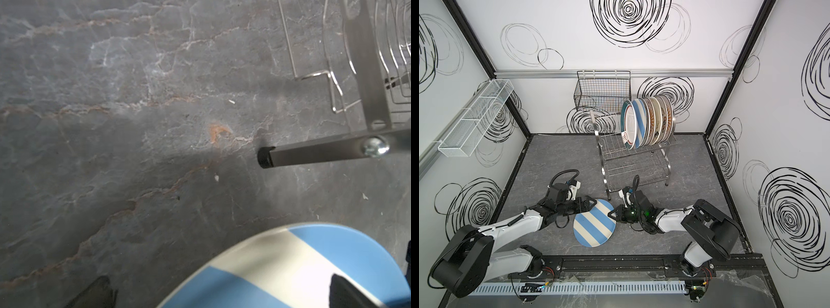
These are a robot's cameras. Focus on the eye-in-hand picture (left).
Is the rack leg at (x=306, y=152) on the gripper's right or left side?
Right
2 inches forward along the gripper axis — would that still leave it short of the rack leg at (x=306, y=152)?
Yes
